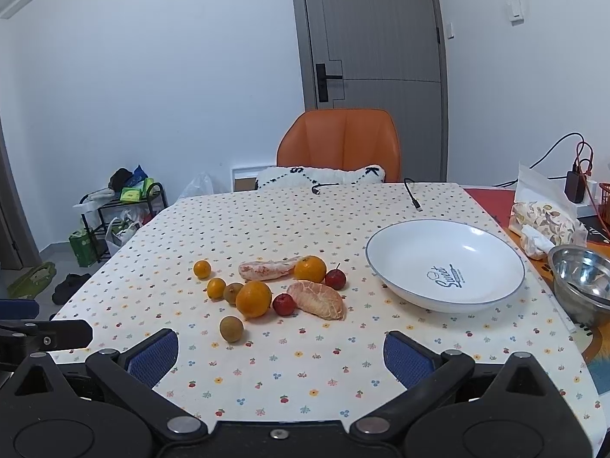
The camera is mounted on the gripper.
(1) Which way, left or right, should the large orange @ (254, 298) be dragged across the image to reach the white dish @ (443, 265)?
[1] right [2] left
Solution: [1]
(2) To bring the brownish-green round fruit @ (230, 325) to the white dish @ (443, 265), should the robot move it toward the left or the right side of the image?
[1] right [2] left
Solution: [1]
(3) Does the large orange @ (254, 298) have a width above 2 cm?
[1] No [2] Yes
Solution: [2]
